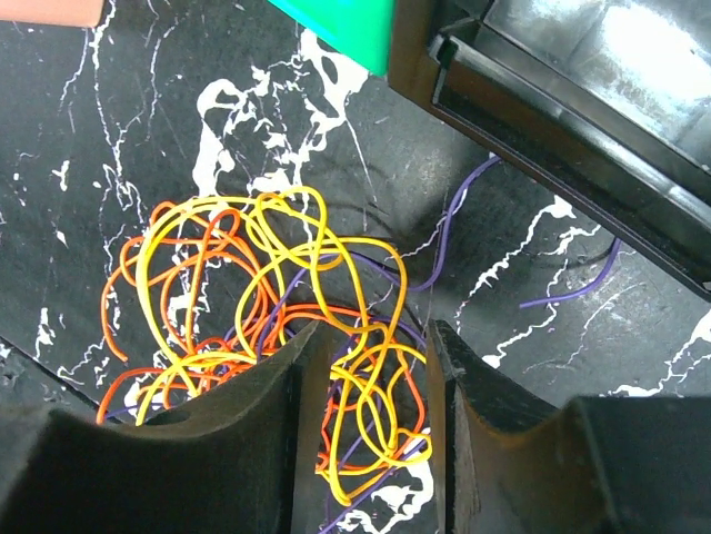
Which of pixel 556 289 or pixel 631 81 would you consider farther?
pixel 556 289

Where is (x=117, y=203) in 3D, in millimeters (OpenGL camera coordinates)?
(-110, 30, -234)

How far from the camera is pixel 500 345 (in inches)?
7.33

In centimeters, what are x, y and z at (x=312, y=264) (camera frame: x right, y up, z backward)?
(-1.5, 0.1, -18.3)

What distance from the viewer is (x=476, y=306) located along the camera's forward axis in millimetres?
184

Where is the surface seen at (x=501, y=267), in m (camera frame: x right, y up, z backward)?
(0.054, 0.000, -0.174)

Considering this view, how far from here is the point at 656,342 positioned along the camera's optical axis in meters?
0.162

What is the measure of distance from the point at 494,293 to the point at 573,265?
30 mm

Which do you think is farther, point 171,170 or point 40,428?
point 171,170

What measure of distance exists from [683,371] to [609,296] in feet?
0.129

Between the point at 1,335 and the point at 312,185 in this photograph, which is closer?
the point at 312,185

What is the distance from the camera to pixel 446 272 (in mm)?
183

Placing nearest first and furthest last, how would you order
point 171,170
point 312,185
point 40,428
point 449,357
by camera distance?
point 40,428 → point 449,357 → point 312,185 → point 171,170

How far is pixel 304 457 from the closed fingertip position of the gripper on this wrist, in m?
0.049

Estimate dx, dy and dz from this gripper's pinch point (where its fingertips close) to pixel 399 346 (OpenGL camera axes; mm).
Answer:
(12, -13, -44)

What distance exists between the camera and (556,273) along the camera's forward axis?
0.549 ft

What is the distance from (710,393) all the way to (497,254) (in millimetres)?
92

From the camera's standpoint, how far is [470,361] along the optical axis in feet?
0.332

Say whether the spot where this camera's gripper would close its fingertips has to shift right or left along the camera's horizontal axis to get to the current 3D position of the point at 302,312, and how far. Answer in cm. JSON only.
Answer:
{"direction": "left", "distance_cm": 2.8}

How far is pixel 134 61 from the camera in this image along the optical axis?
0.201 m

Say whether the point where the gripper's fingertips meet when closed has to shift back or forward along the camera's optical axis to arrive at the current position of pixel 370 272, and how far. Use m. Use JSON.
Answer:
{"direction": "forward", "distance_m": 0.046}

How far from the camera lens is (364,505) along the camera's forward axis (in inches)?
9.78

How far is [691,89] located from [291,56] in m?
0.131

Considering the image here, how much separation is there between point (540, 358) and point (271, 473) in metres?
0.131

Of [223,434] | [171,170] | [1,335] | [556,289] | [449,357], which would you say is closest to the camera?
[223,434]

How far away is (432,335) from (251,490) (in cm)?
6.7

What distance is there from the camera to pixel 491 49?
119 millimetres
